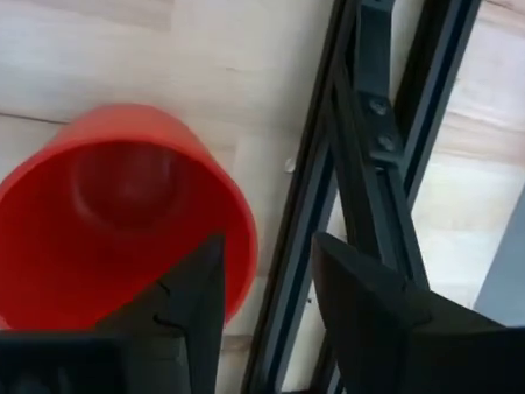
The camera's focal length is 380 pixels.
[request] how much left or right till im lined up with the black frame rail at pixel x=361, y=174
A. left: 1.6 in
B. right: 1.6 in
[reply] B
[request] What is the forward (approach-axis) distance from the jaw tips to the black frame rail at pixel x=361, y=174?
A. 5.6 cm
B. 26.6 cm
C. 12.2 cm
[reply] A
